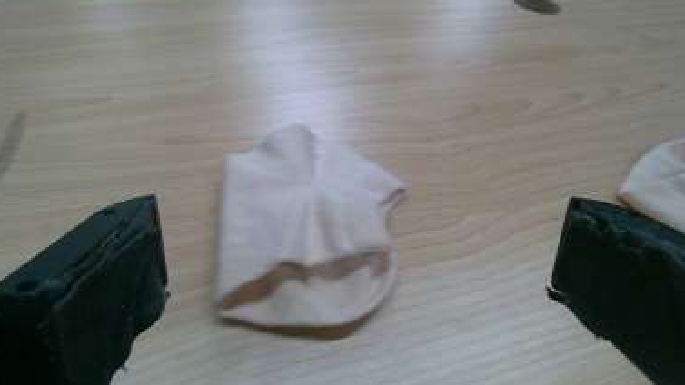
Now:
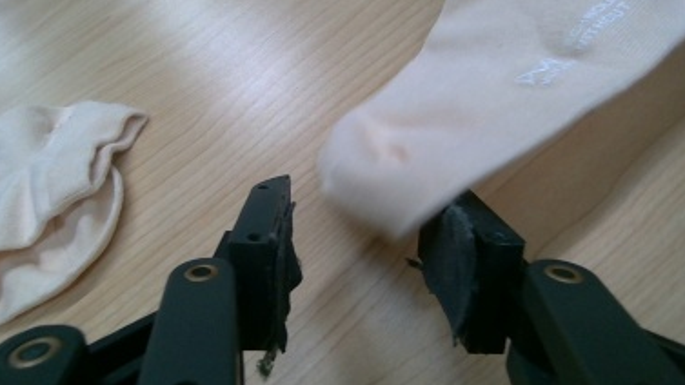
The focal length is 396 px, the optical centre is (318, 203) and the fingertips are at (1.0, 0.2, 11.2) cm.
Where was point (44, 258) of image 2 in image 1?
[314, 283]
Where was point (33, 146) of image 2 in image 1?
[310, 169]
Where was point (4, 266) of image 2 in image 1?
[282, 273]
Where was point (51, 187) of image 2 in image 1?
[351, 229]
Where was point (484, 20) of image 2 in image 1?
out of view
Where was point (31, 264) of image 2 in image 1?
[301, 281]
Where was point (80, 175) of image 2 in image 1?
[382, 233]
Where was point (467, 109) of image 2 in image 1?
out of view
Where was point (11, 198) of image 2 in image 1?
[303, 216]
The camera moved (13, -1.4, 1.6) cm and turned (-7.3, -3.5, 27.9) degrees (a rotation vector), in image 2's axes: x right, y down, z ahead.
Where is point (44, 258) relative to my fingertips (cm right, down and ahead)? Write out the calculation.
Same point in image 1: (314, 283)
Lens distortion: small
Without the rotation = (314, 283) rotated by (7.3, 3.5, -27.9) degrees = (363, 221)
Shift in x = 363 - 44 = 319 px
Pixels from centre = 363 - 318 = 45 px
Depth = (focal length * move right - pixels from centre * move ahead) / shift = (396 * 13 - 45 * 1.6) / 319 = (5148 - 72) / 319 = 5076 / 319 = 15.9 cm
Right of the camera = (x - centre x) * depth / focal length = (44 - 318) * 15.9 / 396 = -11.0 cm
Down from the camera = (y - centre y) * depth / focal length = (258 - 203) * 15.9 / 396 = 2.2 cm
From the fingertips = (right, down, depth) - fingertips = (-11.0, 2.2, 15.9) - (1.0, 0.2, 11.2) = (-12.0, 2.0, 4.7) cm
Between the fingers? no
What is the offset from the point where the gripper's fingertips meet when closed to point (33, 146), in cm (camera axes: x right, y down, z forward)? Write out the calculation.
Same point in image 1: (310, 169)
Lens distortion: small
Without the rotation = (310, 169) rotated by (7.3, 3.5, -27.9) degrees = (306, 121)
Shift in x = 306 - 33 = 273 px
Pixels from centre = 306 - 318 = -12 px
Depth = (focal length * move right - pixels from centre * move ahead) / shift = (396 * 13 - (-12) * 1.6) / 273 = (5148 - (-19.2)) / 273 = 5167.2 / 273 = 18.9 cm
Right of the camera: about -13.8 cm
Down from the camera: about -2.8 cm
From the fingertips = (right, down, depth) - fingertips = (-13.8, -2.8, 18.9) - (1.0, 0.2, 11.2) = (-14.8, -3.0, 7.7) cm
Between the fingers? no
